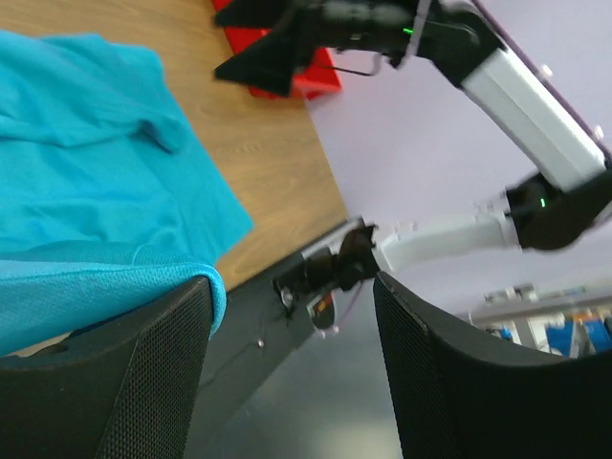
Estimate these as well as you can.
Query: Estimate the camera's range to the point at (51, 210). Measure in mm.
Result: 338mm
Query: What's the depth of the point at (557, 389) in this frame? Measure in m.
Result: 0.045m
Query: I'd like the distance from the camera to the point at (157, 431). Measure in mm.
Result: 95mm
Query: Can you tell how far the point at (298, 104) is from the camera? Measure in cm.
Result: 84.3cm
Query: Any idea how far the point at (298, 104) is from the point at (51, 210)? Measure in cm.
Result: 61.1cm
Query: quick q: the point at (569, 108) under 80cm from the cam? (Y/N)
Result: Y
